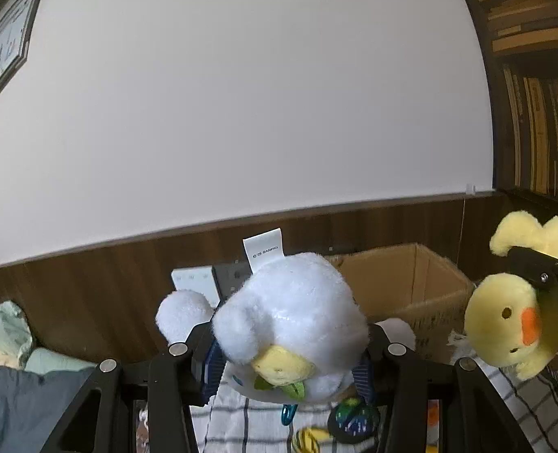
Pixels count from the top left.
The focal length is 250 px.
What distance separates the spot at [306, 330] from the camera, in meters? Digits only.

0.081

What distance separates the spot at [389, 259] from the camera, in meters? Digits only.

0.350

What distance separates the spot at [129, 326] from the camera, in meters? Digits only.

0.407

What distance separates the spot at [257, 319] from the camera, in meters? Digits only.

0.087

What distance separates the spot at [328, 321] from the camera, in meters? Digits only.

0.080

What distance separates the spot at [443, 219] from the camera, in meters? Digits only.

0.377

